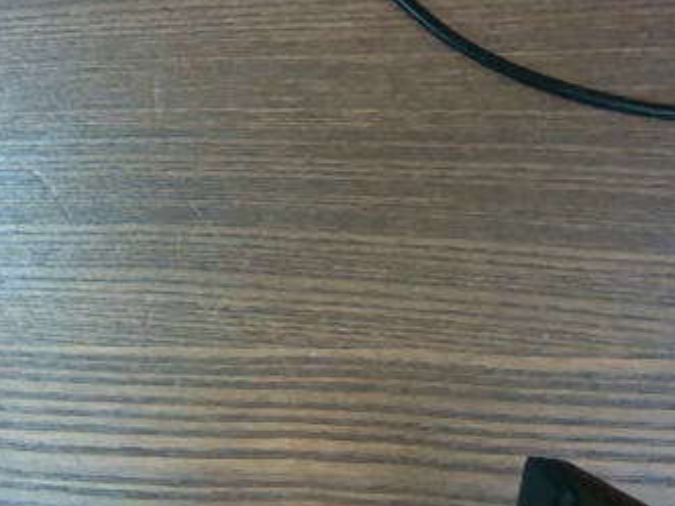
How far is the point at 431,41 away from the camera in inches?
7.00

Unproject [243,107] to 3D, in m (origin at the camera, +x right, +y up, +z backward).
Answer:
(-0.026, 0.040, -0.180)

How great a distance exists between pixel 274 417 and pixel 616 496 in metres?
0.11

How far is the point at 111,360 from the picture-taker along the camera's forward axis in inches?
7.16

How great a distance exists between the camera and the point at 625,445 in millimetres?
177

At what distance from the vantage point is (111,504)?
18.3 cm

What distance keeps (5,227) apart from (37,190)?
0.050 feet

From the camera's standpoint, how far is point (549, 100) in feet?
0.58

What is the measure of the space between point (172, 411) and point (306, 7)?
0.12m

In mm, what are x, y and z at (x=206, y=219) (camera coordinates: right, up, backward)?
(-36, 9, -180)

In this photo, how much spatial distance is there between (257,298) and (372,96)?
0.06 m

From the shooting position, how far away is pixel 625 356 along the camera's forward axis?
0.18m

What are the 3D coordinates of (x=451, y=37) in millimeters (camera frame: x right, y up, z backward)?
(28, 55, -176)

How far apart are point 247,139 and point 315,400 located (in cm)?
7.3

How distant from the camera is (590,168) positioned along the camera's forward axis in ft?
0.58

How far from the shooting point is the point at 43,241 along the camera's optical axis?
18.2 cm

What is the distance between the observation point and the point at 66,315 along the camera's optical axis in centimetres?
18.2

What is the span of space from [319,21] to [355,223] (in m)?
0.06
